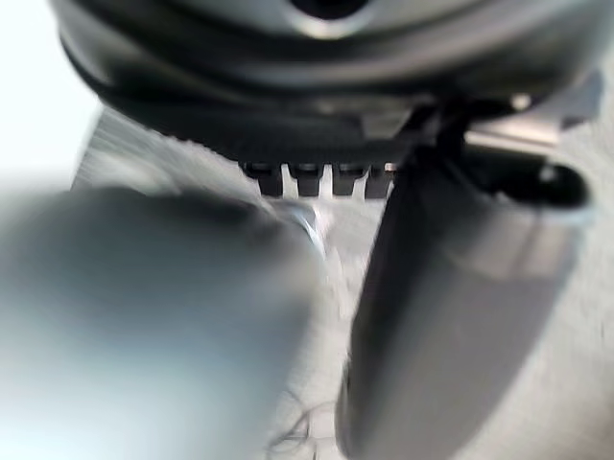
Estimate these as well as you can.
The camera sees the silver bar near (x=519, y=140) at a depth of 4.6 centimeters.
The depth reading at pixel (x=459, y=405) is 6.2 centimeters.
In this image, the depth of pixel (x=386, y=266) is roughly 6.1 centimeters.
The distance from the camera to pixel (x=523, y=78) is 4.4 centimeters.
